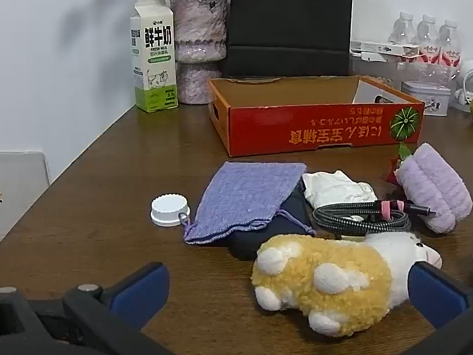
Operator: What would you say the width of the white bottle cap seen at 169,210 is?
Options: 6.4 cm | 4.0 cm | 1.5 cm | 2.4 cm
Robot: 4.0 cm
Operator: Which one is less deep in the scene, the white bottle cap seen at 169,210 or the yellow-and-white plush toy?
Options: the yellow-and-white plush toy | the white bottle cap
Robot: the yellow-and-white plush toy
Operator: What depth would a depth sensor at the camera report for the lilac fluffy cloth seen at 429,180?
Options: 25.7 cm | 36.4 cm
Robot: 36.4 cm
